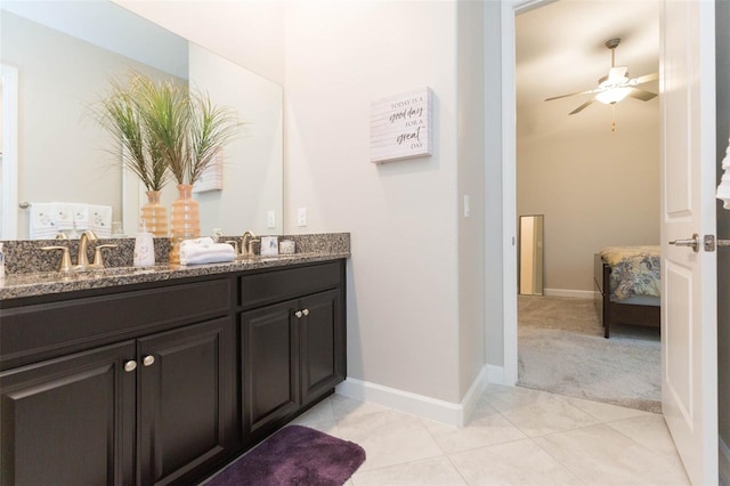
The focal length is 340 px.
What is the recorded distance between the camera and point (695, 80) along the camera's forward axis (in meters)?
1.21

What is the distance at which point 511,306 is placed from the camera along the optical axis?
2.20 metres

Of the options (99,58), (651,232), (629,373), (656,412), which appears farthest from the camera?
(651,232)

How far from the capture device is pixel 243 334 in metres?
1.41

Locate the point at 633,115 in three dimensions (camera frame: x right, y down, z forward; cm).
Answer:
(375, -177, 470)

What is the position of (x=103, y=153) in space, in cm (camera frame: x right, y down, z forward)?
(-113, -39, 145)

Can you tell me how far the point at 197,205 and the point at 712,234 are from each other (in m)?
2.10

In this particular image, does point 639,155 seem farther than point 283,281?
Yes

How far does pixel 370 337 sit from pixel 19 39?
1.97m

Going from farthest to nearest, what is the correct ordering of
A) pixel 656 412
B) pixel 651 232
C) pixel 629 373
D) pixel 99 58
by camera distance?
pixel 651 232 → pixel 629 373 → pixel 656 412 → pixel 99 58

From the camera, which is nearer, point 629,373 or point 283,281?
point 283,281

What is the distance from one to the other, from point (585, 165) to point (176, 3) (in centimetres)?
543

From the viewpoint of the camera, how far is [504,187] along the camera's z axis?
2191mm

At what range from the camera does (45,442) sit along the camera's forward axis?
0.86 meters

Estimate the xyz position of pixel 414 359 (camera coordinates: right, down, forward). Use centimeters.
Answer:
(27, 63, 182)

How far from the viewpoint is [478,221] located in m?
2.13

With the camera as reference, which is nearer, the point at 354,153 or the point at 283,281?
the point at 283,281

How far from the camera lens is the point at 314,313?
1.80 meters

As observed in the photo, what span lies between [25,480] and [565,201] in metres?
6.04

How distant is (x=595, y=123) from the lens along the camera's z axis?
194 inches

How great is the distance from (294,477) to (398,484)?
41 cm

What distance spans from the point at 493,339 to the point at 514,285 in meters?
0.39

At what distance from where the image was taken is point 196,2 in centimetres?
182
